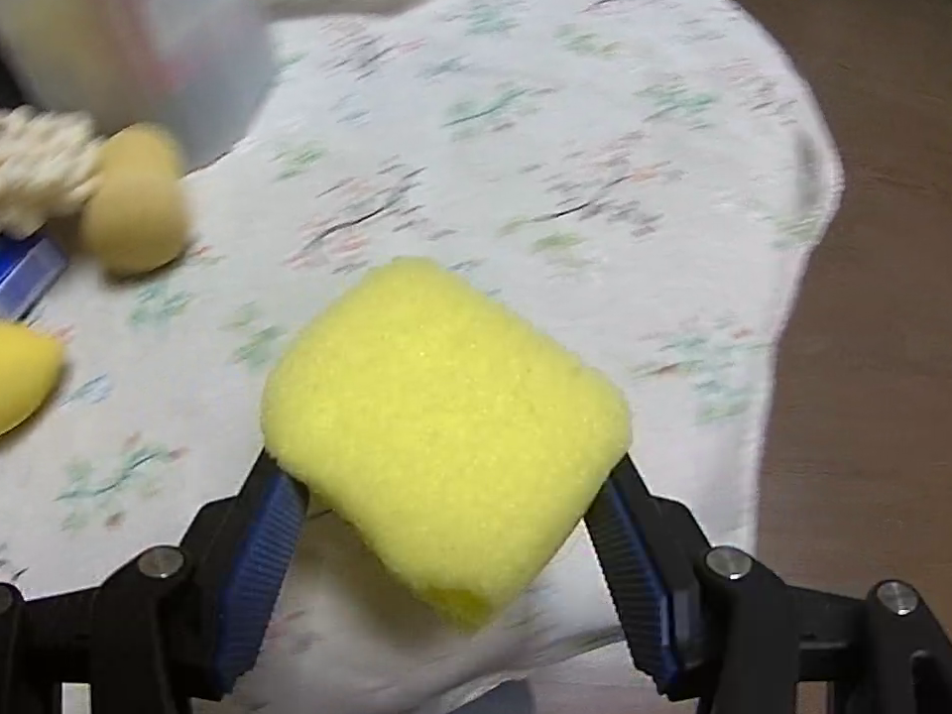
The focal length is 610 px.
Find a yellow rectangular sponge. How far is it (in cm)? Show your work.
Location: (425, 412)
Endpoints: (359, 533), (521, 318)
Size in the image = √((521 − 359)² + (533 − 318)²) = 269 px
Physical size ≈ 5.1 cm
Distance = focal length × physical size ÷ size in the image = 610 × 5.1 ÷ 269 = 11.6 cm
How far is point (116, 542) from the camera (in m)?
0.158
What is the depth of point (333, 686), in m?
0.137
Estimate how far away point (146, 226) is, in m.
0.193
